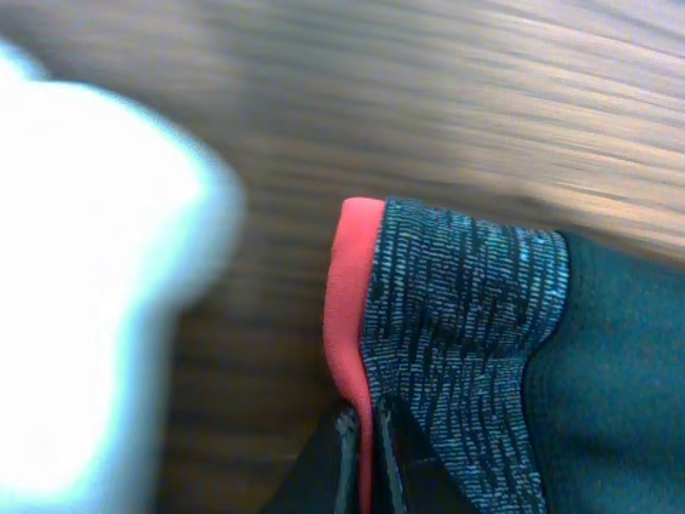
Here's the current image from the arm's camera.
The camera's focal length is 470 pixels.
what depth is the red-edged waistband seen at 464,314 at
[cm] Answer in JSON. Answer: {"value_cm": 10.2}
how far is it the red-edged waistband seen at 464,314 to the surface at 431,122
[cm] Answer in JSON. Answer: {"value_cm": 5.2}
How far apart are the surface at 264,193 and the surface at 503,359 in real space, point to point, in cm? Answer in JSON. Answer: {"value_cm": 6.8}
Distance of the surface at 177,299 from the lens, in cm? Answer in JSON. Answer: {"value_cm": 10.5}
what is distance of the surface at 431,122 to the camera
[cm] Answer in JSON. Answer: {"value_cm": 12.1}
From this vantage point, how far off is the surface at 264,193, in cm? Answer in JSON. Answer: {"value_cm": 11.2}
